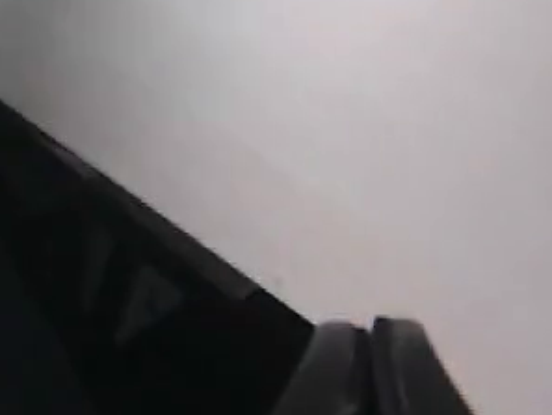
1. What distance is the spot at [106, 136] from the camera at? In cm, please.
40.5 cm
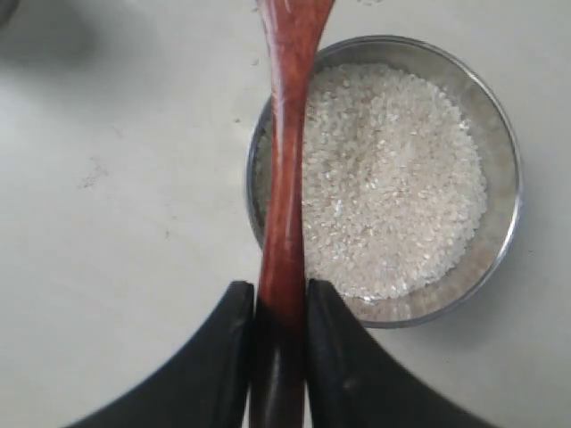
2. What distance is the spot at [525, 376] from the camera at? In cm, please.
29.9 cm
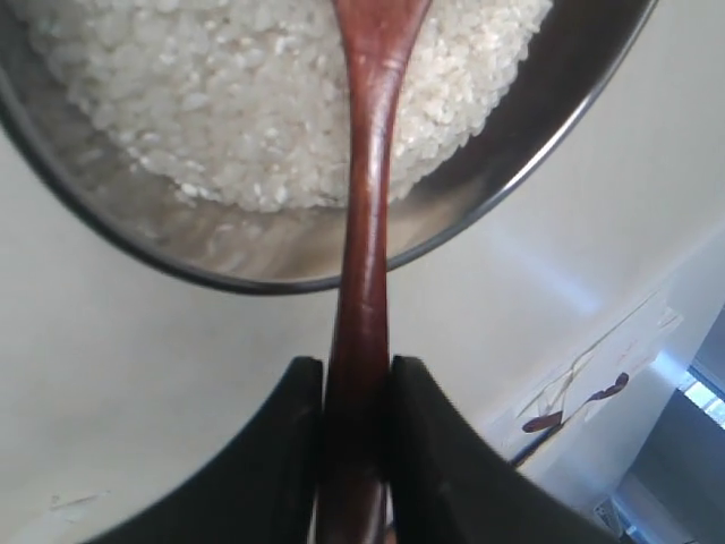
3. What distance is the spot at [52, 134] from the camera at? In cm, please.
9.2 cm
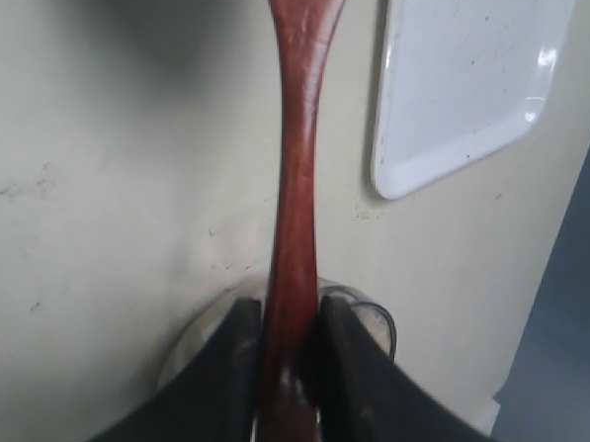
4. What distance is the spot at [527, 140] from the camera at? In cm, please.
42.2 cm
